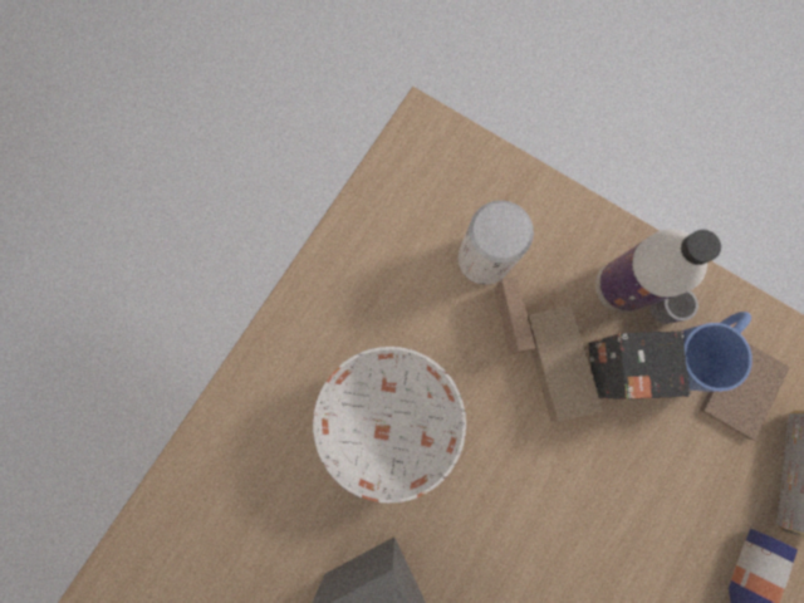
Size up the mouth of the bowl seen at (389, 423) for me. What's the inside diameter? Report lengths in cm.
15.1
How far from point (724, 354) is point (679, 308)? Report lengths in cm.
7.3
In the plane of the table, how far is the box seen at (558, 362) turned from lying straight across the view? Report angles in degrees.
76
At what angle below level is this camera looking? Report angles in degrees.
80
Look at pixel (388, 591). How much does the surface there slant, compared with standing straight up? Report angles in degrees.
90
